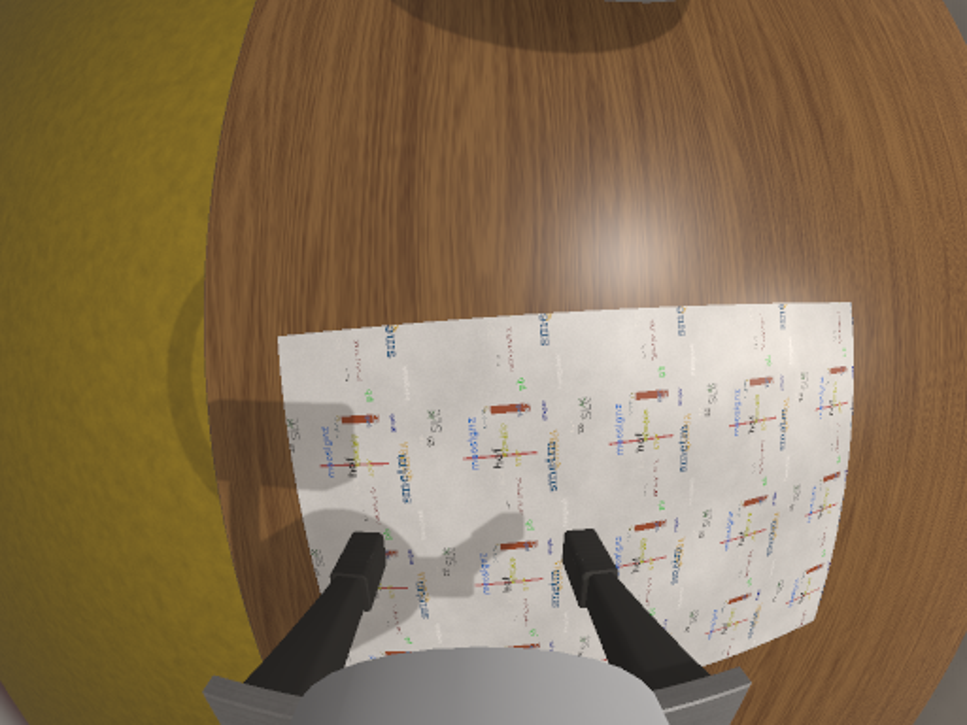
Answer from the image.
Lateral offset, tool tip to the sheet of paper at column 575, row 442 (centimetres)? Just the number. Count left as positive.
-4.3
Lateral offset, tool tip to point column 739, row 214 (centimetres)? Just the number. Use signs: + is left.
-12.8
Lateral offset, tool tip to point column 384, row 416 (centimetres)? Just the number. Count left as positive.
+3.6
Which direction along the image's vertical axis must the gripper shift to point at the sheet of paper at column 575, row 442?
up
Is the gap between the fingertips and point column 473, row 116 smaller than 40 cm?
yes
